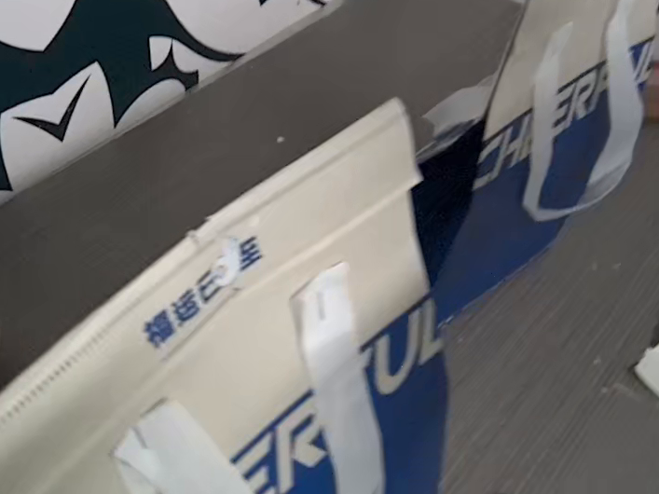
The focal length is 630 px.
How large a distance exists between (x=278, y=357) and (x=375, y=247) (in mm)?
58

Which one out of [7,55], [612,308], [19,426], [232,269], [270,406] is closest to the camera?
[19,426]

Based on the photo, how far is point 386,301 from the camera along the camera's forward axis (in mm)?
279

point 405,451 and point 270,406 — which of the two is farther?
point 405,451

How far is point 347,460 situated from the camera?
0.945 feet

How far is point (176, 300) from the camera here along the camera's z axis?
0.653 feet

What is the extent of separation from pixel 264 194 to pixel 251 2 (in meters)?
0.524

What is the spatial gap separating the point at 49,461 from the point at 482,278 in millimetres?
373

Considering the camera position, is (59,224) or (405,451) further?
(59,224)

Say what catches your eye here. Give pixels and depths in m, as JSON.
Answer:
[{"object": "bag", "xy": [212, 378], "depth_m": 0.221}]

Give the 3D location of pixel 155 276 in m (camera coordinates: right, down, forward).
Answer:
(-0.055, 0.009, 0.191)

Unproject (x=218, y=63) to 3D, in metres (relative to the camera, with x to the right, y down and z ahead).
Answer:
(-0.125, -0.195, 0.691)

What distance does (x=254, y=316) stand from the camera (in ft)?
0.746

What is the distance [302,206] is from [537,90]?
0.217m

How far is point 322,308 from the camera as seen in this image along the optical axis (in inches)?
9.91

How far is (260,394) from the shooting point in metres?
0.240

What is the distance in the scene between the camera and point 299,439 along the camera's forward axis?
262 millimetres

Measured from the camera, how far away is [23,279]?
476mm
